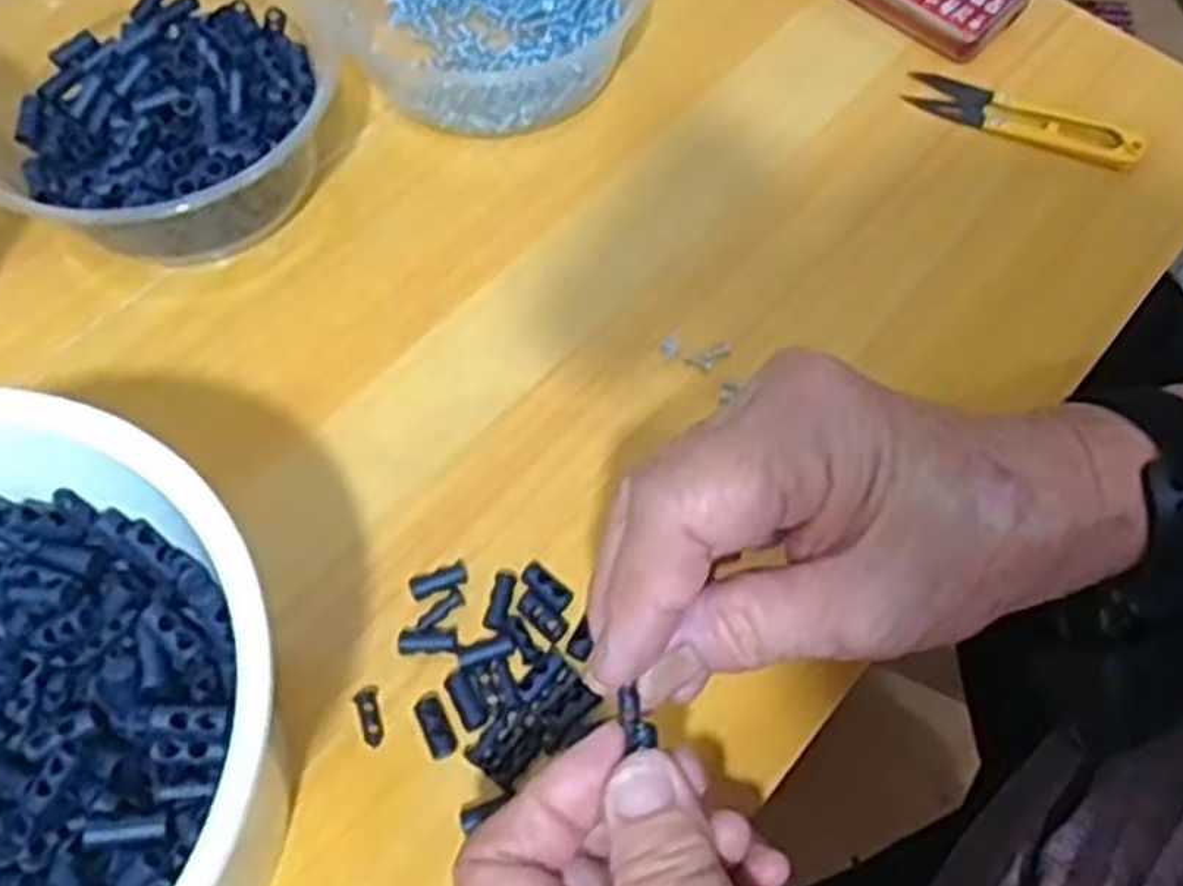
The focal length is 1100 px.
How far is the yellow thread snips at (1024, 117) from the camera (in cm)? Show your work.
Opposite edges: (913, 89), (1140, 157)
Real size: about 10.7 cm
Size in pixels = sqrt((1140 - 913)^2 + (157 - 89)^2) = 237 px
Distance from the camera = focal length * real size / size in pixels = 1100 * 10.7 / 237 = 49.7 cm
